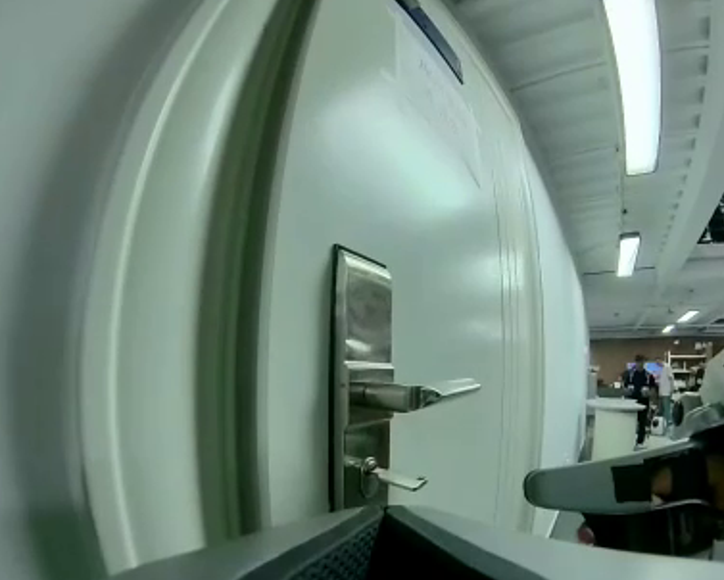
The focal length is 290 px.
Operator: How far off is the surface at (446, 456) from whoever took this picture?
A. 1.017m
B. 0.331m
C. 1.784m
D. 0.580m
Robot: B
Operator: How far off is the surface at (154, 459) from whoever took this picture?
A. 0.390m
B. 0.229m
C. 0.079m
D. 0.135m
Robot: D
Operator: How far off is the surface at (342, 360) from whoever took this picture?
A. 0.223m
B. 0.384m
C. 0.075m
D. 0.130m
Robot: A
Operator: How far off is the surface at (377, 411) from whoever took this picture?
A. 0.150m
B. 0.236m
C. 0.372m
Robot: B
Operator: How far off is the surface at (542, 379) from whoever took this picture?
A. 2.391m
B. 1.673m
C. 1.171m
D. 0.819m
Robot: D
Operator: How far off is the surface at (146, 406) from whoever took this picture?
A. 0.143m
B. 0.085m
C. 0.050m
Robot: A
